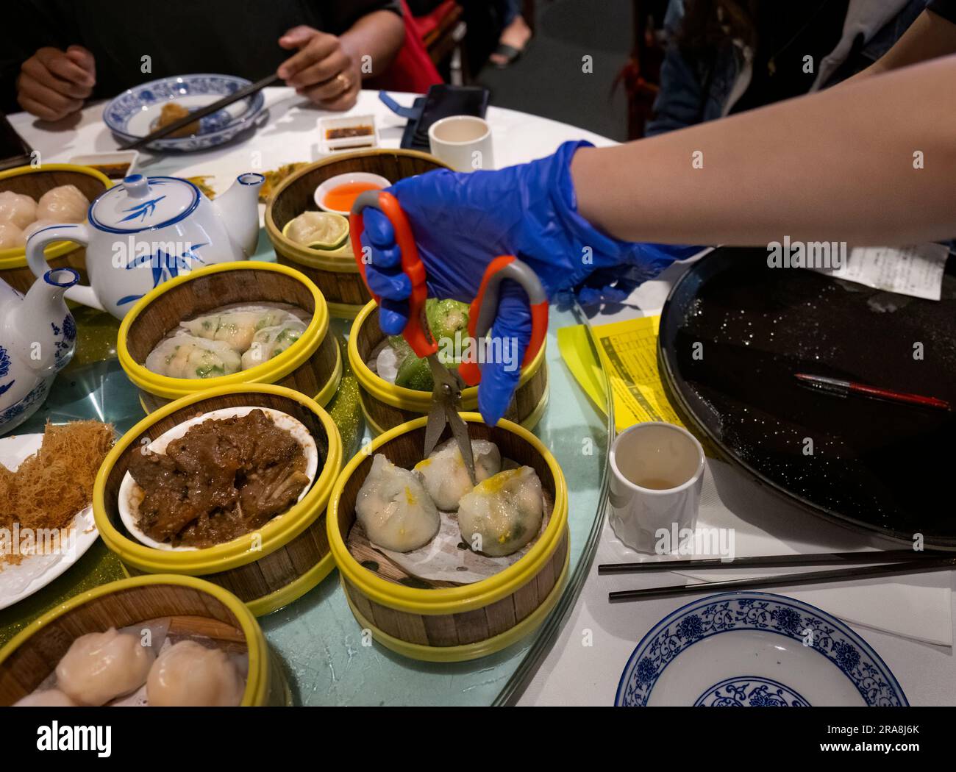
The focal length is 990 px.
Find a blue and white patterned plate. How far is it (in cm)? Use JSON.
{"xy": [755, 659], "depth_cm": 61.3}
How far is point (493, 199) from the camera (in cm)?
61.6
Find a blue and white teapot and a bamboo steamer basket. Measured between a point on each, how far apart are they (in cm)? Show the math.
Blue and white teapot: pixel (153, 236), depth ≈ 77.1 cm
Bamboo steamer basket: pixel (249, 554), depth ≈ 60.7 cm
Difference across the image ≈ 24.6 cm
Depth difference = 77.1 - 60.7 = 16.4 cm
Total distance = sqrt(difference across the image^2 + depth difference^2) = sqrt(24.6^2 + 16.4^2) = 29.6 cm
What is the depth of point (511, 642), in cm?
61.3
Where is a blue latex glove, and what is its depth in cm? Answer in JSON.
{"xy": [501, 230], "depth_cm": 62.3}
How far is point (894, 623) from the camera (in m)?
0.622
